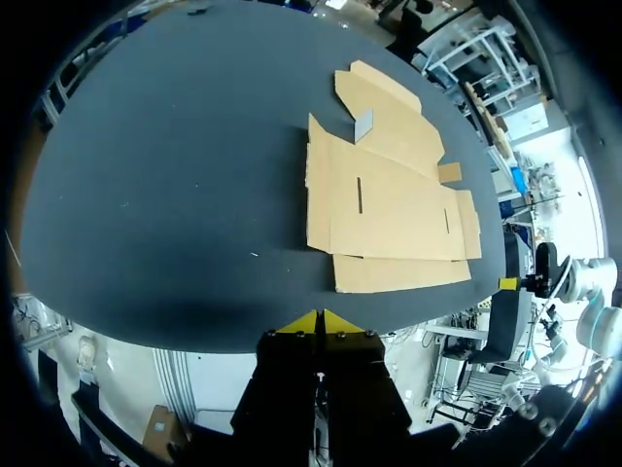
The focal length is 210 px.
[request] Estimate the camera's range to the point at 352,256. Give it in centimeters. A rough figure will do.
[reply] approx. 21cm
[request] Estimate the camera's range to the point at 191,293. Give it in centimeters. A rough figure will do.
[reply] approx. 14cm
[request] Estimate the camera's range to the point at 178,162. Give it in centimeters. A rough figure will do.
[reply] approx. 14cm
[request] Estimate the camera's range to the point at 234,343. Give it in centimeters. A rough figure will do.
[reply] approx. 14cm
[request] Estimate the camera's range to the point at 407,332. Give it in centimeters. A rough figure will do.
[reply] approx. 123cm
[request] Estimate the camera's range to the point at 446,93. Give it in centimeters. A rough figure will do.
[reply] approx. 122cm
